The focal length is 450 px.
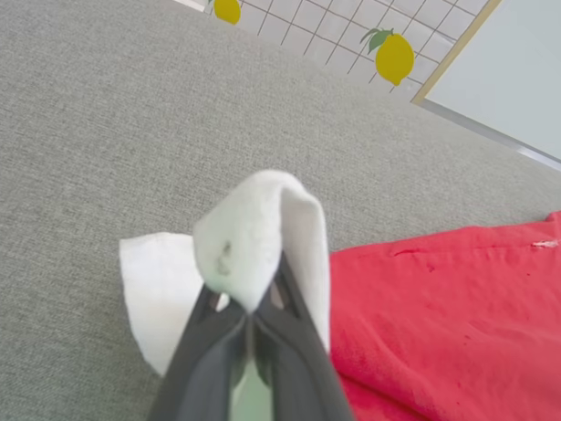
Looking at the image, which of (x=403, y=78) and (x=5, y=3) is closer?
(x=5, y=3)

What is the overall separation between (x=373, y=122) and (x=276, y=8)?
59.6cm

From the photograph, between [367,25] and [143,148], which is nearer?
[143,148]

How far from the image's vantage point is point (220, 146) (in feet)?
0.814

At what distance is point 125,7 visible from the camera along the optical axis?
31.3 cm

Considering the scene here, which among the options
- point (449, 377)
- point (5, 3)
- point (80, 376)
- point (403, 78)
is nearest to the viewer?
point (80, 376)

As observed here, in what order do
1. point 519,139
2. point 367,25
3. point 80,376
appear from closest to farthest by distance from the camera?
point 80,376
point 367,25
point 519,139

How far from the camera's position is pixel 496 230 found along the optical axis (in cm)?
30.4

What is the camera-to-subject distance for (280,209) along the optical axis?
0.304 feet

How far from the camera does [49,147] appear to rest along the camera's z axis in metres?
0.199

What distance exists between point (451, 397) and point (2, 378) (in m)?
0.176

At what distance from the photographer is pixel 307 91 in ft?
1.119

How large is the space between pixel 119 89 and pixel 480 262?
9.28 inches

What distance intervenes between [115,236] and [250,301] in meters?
0.123

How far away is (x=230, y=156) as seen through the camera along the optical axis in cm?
24.7

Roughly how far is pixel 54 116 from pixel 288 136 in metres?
0.138

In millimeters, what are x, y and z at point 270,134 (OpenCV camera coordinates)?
(-7, -47, 276)

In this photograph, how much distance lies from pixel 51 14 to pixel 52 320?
0.209 meters

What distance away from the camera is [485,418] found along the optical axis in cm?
19.7

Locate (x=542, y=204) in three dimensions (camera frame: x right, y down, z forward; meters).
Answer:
(0.214, -0.005, 0.385)

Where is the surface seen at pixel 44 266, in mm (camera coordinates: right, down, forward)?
(-92, 22, 163)

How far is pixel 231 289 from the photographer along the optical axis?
0.266 feet
